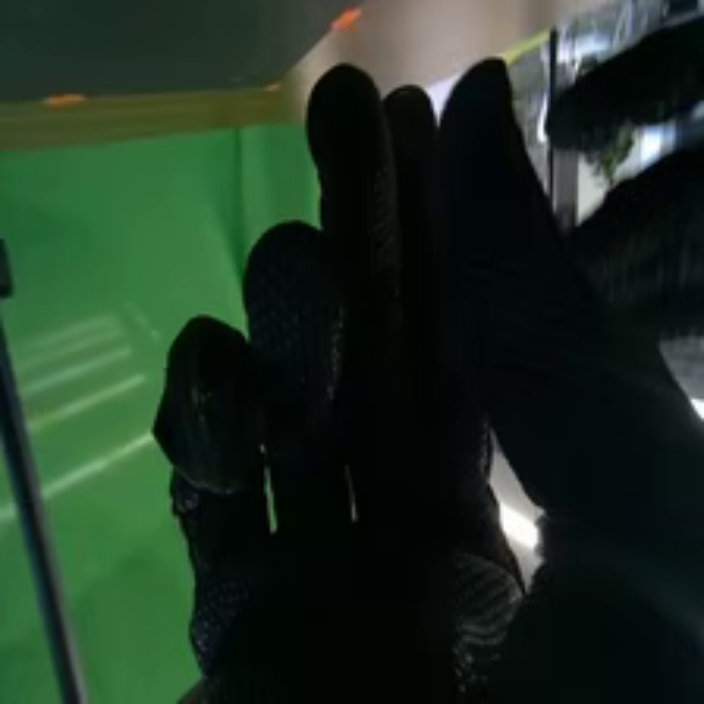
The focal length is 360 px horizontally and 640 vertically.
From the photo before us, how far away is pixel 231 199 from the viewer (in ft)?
4.253

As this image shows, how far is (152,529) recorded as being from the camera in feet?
3.871

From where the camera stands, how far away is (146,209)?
1128 millimetres

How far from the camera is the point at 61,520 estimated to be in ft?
3.388

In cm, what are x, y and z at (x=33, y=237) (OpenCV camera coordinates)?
(-87.6, -17.1, 95.7)

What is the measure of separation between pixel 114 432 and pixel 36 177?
1.470ft

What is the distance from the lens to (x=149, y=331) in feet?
3.779

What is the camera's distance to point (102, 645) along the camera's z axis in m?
1.123

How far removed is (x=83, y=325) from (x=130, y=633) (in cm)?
58.4

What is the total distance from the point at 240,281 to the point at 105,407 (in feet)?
1.590

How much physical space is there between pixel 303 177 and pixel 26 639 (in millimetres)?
1208

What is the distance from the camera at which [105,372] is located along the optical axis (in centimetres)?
107.5

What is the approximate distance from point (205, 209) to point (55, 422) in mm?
569

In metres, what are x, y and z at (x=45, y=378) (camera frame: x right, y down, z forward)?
(-0.868, 0.047, 0.986)

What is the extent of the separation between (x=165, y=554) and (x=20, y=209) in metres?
0.706

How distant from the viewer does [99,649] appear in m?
1.118

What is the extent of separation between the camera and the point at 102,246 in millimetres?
1058

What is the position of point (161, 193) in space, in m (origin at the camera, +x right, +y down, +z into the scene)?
(-0.633, -0.287, 1.155)
